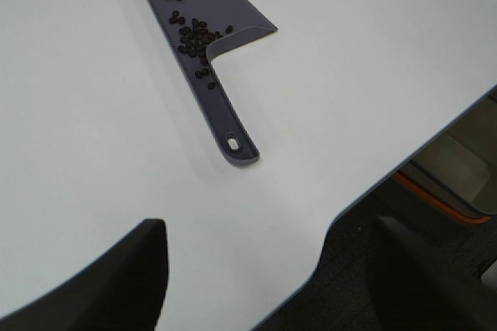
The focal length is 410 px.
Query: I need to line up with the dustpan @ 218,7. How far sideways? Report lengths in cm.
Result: It's 4.9 centimetres left.
